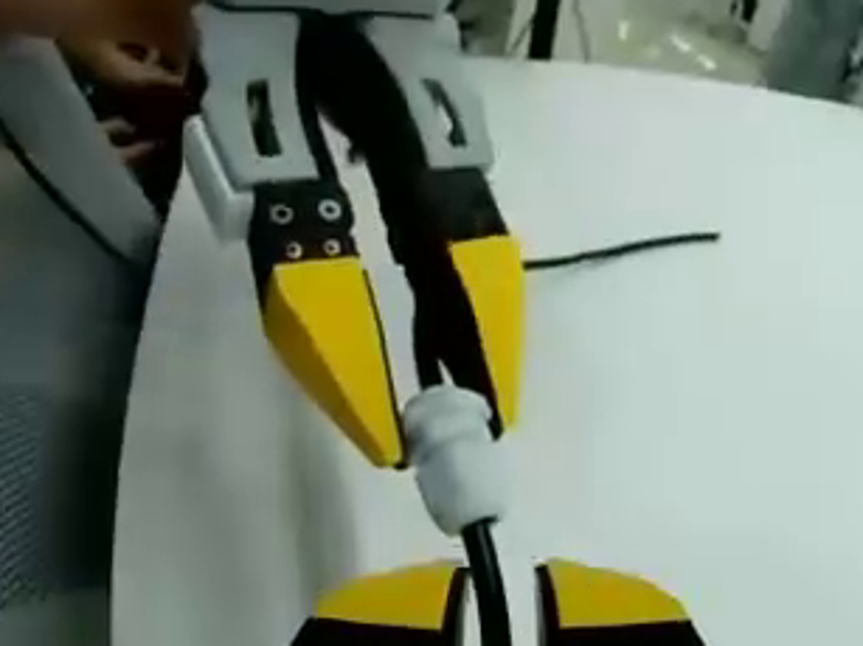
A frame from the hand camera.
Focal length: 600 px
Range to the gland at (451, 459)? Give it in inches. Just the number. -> 5
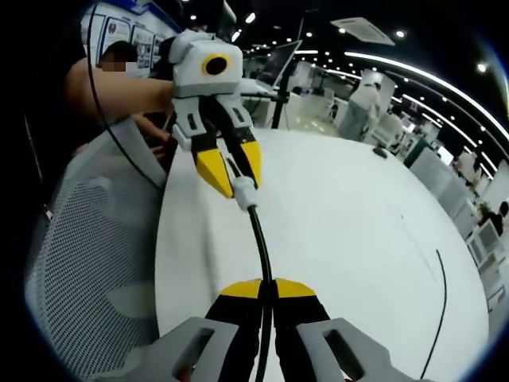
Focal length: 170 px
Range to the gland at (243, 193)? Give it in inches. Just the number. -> 6
